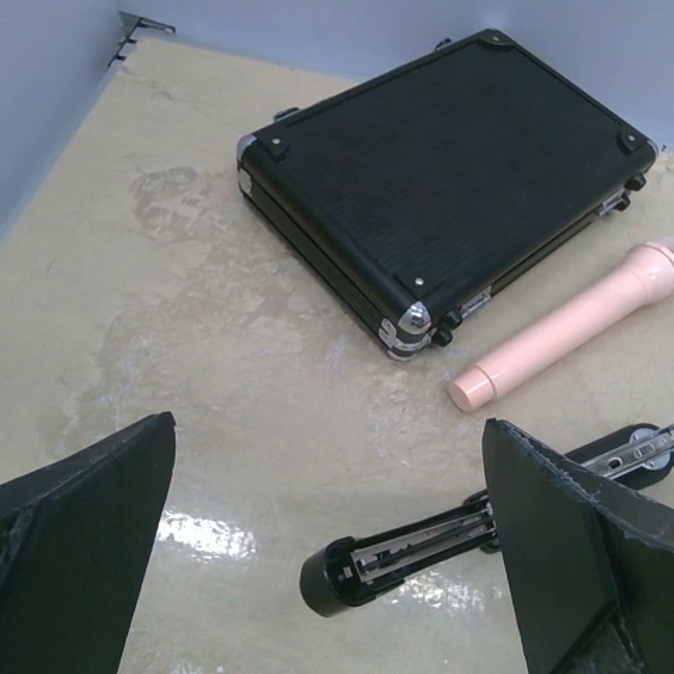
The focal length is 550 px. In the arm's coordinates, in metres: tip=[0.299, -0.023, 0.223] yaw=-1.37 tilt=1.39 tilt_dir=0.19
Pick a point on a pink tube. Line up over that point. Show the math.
Pink tube: pixel (653, 270)
Where the gripper would land: (310, 562)
Error right in the picture ≈ 0.251 m
Error up in the picture ≈ 0.205 m
Picture right, in the arm's axes = (cos(yaw), sin(yaw)) = (cos(-1.37), sin(-1.37)) = (0.199, -0.980)
Picture up, in the arm's axes = (-sin(yaw), cos(yaw)) = (0.980, 0.199)
Move = error right × picture right + error up × picture up = 0.251 × (0.199, -0.980) + 0.205 × (0.980, 0.199) = (0.251, -0.205) m
Goal = tip + move = (0.299, -0.023) + (0.251, -0.205) = (0.550, -0.228) m
Distance to move = √(0.251² + (-0.205)²) = 0.324 m
Lined up already (within 0.02 m)? 0.324 ≥ 0.02, so no
